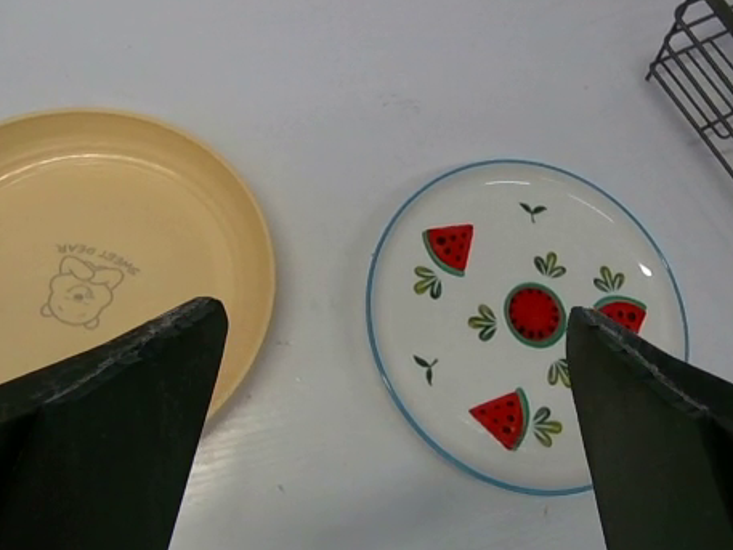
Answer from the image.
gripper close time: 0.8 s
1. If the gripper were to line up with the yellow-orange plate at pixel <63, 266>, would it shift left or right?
left
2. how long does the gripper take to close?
the gripper takes 0.8 s to close.
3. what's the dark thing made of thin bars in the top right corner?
part of a wire rack or basket
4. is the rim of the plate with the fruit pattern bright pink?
no, the rim of that plate is blue.
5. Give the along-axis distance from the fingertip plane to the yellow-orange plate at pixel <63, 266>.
12.1 centimetres
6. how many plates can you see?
two plates
